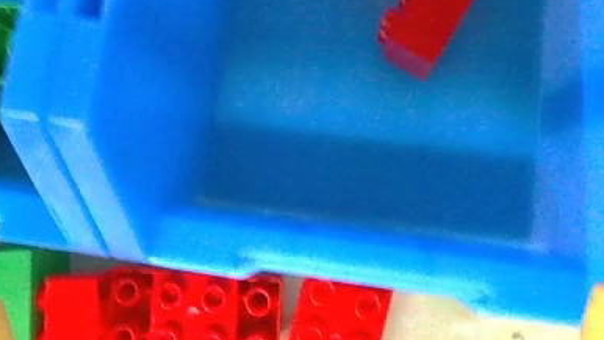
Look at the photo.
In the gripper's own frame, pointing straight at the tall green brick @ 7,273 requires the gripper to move down.
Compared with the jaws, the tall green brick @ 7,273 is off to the left.
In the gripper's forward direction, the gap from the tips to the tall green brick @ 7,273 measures 10cm.
